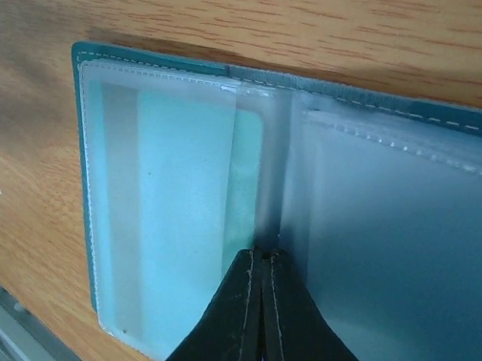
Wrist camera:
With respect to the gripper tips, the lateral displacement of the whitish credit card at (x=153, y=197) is 3 cm left.
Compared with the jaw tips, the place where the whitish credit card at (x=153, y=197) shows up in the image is higher.
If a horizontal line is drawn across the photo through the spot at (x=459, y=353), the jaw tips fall above it.
